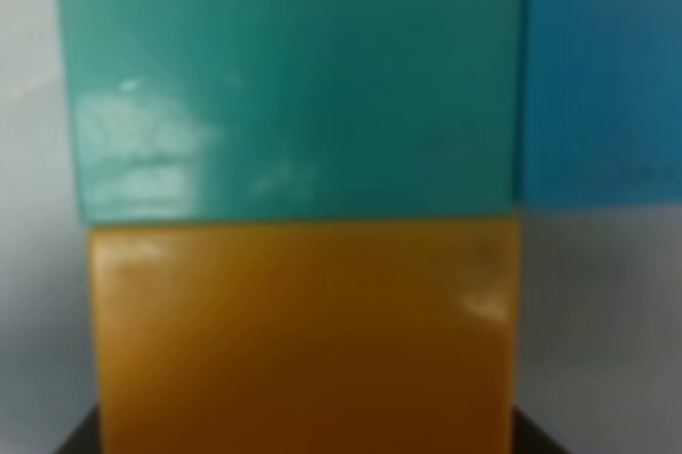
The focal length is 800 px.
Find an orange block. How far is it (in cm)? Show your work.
Position in the image: (303, 375)
Edge pixels: (99, 372), (511, 372)
Size in the image = 511 - 99 = 412 px
Real size: about 4.5 cm
Distance from the camera = focal length * real size / size in the image = 800 * 4.5 / 412 = 8.7 cm
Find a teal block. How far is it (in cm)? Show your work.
Position in the image: (286, 56)
Edge pixels: (65, 57), (518, 57)
Size in the image = 518 - 65 = 453 px
Real size: about 4.5 cm
Distance from the camera = focal length * real size / size in the image = 800 * 4.5 / 453 = 7.9 cm
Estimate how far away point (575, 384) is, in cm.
11.1
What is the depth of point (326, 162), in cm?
8.2
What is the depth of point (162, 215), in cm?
8.4
